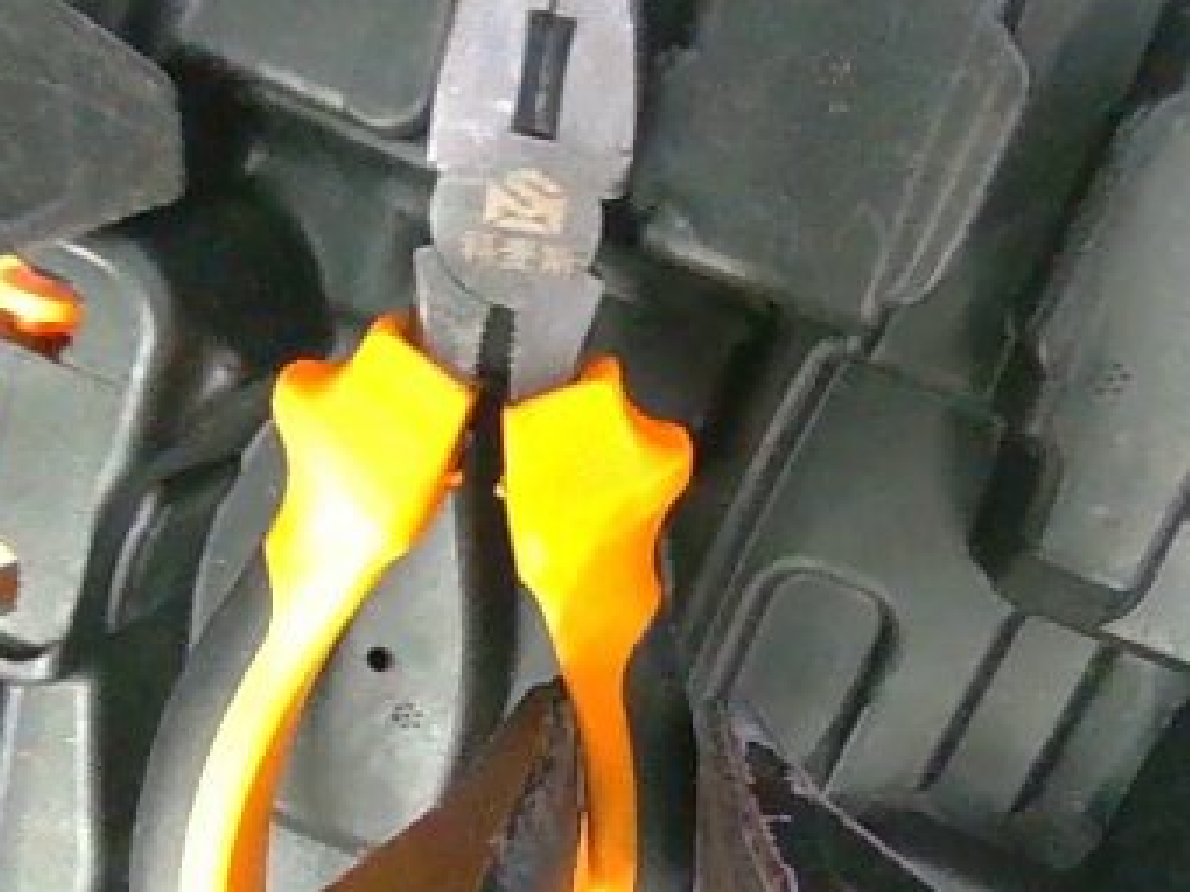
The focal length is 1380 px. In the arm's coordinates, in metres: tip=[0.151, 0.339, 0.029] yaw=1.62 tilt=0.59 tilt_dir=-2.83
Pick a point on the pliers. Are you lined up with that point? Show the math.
Pliers: pixel (530, 148)
Spot straight below the gripper: (639, 718)
Gap right in the picture ≈ -0.007 m
Gap up in the picture ≈ 0.060 m
Picture right, in the arm's axes = (cos(yaw), sin(yaw)) = (cos(1.62), sin(1.62)) = (-0.049, 0.999)
Picture up, in the arm's axes = (-sin(yaw), cos(yaw)) = (-0.999, -0.049)
Move = gap right × picture right + gap up × picture up = -0.007 × (-0.049, 0.999) + 0.060 × (-0.999, -0.049) = (-0.060, -0.010) m
Goal = tip + move = (0.151, 0.339) + (-0.060, -0.010) = (0.091, 0.329) m
Distance to move = √((-0.060)² + (-0.010)²) = 0.061 m
Lined up (within 0.02 m)? 0.061 ≥ 0.02, so no
